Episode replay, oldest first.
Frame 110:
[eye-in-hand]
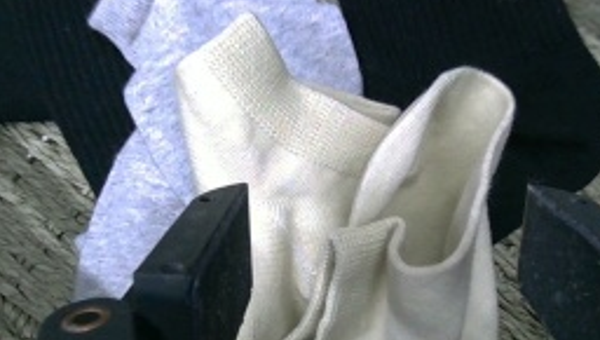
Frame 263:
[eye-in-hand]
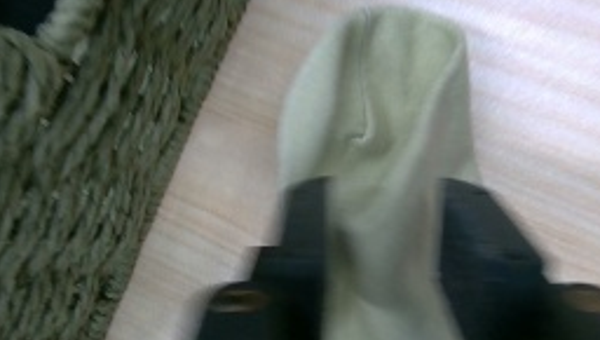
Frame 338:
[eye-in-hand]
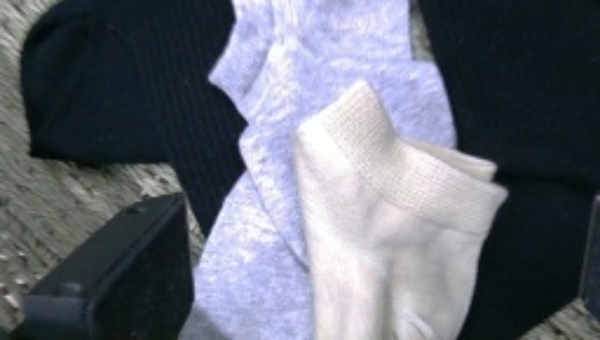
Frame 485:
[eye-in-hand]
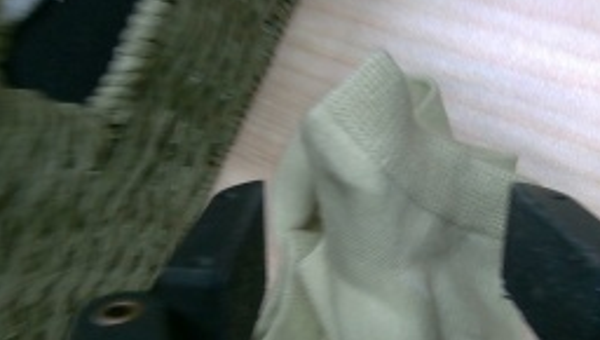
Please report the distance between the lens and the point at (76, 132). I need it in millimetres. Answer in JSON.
{"estimate_mm": 106}
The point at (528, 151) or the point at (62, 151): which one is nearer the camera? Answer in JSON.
{"estimate": "point at (62, 151)"}
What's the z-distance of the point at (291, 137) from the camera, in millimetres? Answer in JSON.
{"estimate_mm": 171}
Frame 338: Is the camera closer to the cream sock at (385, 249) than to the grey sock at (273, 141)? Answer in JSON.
{"estimate": true}
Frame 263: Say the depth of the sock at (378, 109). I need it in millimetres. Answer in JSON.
{"estimate_mm": 136}
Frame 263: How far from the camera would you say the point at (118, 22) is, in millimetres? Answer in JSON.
{"estimate_mm": 105}
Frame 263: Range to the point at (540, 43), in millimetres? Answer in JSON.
{"estimate_mm": 141}
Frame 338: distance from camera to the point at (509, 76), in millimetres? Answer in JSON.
{"estimate_mm": 178}
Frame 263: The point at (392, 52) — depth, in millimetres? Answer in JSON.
{"estimate_mm": 135}
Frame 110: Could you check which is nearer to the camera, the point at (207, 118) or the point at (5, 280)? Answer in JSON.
{"estimate": "point at (207, 118)"}
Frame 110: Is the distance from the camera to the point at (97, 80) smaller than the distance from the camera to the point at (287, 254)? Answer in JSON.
{"estimate": false}
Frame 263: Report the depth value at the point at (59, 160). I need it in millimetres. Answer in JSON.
{"estimate_mm": 107}
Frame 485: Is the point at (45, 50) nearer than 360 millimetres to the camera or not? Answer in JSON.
{"estimate": true}
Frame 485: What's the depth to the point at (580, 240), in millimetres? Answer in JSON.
{"estimate_mm": 72}
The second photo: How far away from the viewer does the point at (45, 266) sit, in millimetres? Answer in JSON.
{"estimate_mm": 117}
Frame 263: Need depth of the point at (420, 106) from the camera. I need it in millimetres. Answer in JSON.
{"estimate_mm": 130}
